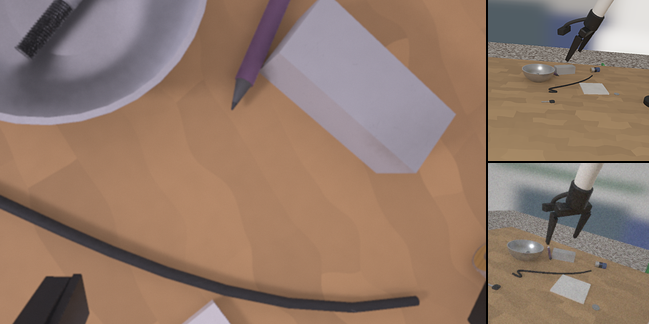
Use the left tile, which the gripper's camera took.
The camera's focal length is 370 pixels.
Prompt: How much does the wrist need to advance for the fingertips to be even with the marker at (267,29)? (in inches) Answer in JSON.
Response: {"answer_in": 6.1}

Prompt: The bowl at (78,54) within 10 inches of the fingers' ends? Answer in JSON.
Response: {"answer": true}

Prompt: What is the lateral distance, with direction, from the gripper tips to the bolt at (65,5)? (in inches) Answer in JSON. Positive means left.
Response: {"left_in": 3.7}

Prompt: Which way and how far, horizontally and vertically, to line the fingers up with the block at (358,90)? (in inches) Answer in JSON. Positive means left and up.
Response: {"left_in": -2.2, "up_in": 0.9}

